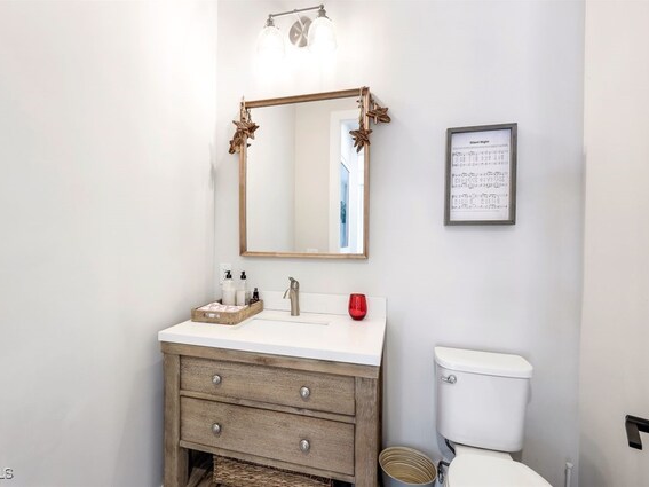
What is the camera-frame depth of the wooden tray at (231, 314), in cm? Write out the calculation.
Edges: (191, 313), (262, 310)
Physical span across the view ≈ 33.0 cm
Span in the image = √((262 − 191)² + (313 − 310)²) = 71 px
Focal length ≈ 320 px
Distance from the camera = focal length × physical span / span in the image = 320 × 33.0 / 71 = 148.7 cm
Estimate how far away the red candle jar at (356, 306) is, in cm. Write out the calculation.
Edges: (357, 293), (357, 320)
Physical span across the view ≈ 13.5 cm
Span in the image = 320 − 293 = 27 px
Distance from the camera = focal length × physical span / span in the image = 320 × 13.5 / 27 = 160.0 cm
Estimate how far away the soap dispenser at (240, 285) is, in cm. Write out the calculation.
Edges: (243, 270), (240, 305)
Physical span across the view ≈ 18.9 cm
Span in the image = √((243 − 240)² + (305 − 270)²) = 35 px
Distance from the camera = focal length × physical span / span in the image = 320 × 18.9 / 35 = 172.8 cm
